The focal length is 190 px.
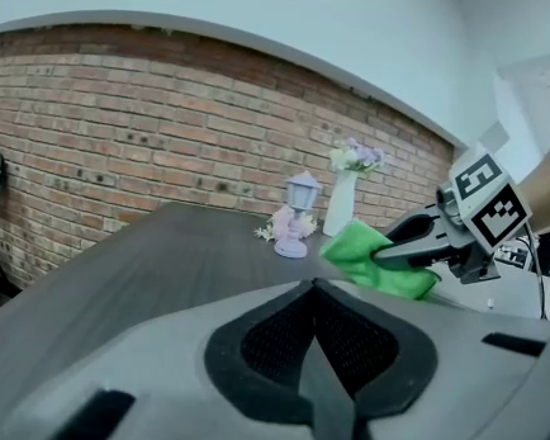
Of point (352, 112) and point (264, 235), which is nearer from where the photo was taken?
point (264, 235)

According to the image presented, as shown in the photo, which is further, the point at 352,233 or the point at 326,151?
the point at 326,151

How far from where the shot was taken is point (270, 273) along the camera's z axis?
1.123 ft

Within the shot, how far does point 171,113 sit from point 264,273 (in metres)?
0.698

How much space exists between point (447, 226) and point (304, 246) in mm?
316

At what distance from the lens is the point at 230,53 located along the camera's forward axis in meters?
0.620

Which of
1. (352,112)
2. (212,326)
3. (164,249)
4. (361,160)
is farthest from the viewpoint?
(352,112)

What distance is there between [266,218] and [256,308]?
0.670 meters

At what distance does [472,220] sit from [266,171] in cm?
71.6

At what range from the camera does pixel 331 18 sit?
1.722ft

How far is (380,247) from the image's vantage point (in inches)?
9.36

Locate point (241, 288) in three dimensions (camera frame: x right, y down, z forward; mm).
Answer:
(-49, 99, 280)

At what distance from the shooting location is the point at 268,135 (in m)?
0.741

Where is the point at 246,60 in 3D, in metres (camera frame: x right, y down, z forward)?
(-0.144, -0.656, 0.641)

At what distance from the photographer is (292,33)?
1.721 feet

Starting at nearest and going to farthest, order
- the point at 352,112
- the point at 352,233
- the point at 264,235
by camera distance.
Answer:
the point at 352,233, the point at 264,235, the point at 352,112

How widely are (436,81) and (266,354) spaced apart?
1.426 meters

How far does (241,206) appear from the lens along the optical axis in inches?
31.01

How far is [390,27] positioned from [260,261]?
1.246 metres

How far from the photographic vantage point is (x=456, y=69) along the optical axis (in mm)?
719

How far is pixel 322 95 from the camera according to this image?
74.1cm

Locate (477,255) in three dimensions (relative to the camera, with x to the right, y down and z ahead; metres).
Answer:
(0.210, 0.049, 0.141)
